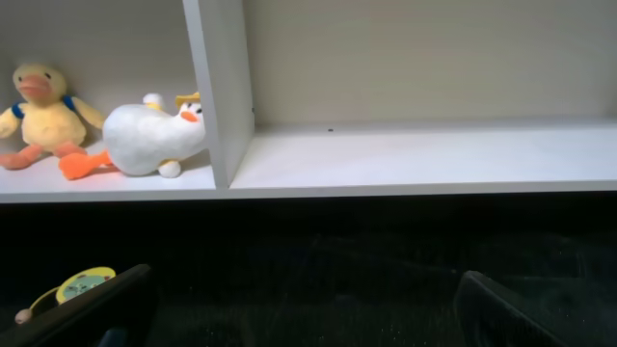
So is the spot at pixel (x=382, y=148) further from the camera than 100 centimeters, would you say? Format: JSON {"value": false}
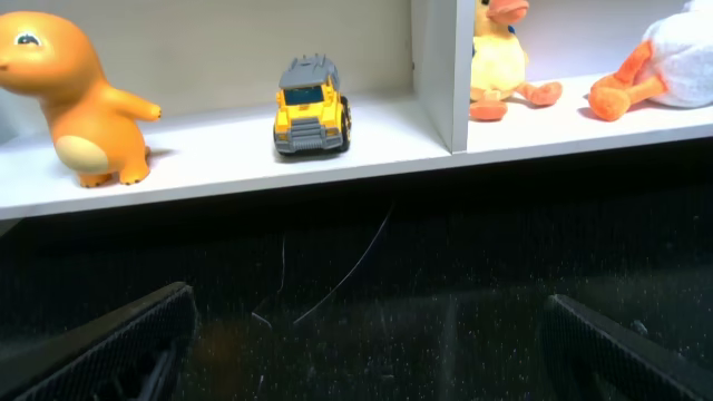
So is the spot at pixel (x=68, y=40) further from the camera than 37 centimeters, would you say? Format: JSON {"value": false}
